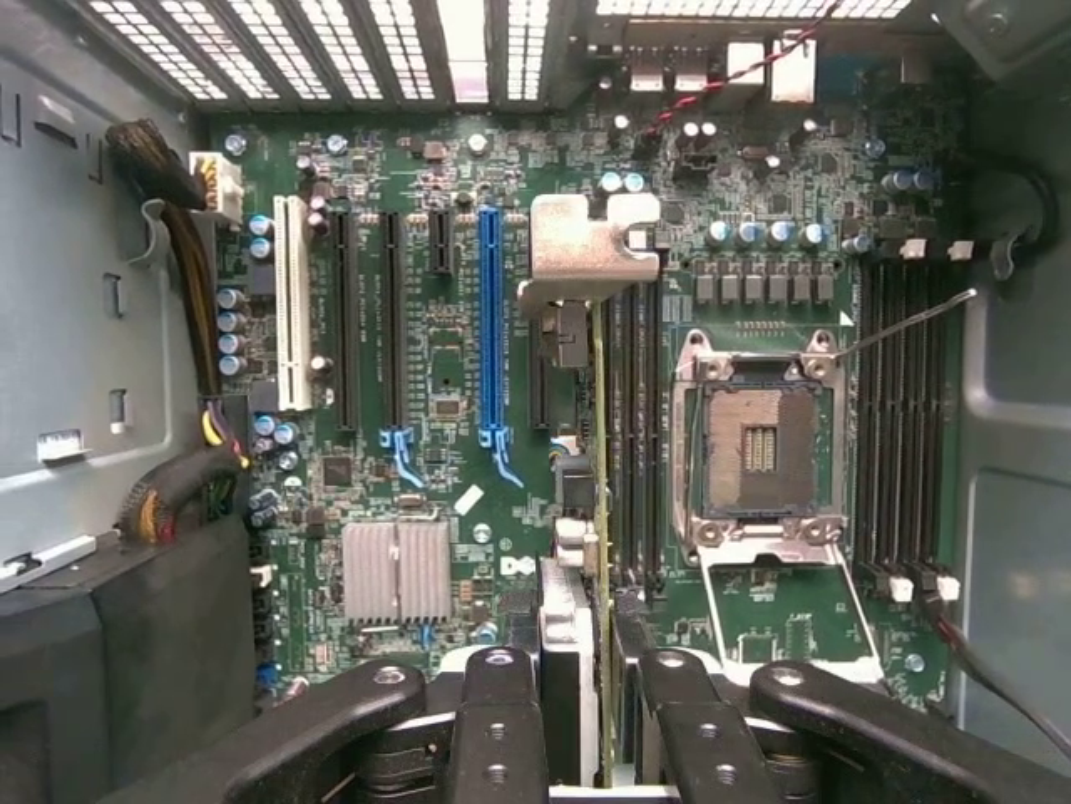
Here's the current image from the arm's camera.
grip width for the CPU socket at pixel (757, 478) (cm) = 8
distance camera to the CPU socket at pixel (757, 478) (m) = 0.29
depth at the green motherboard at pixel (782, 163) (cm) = 28
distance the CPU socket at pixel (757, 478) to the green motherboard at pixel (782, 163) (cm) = 14
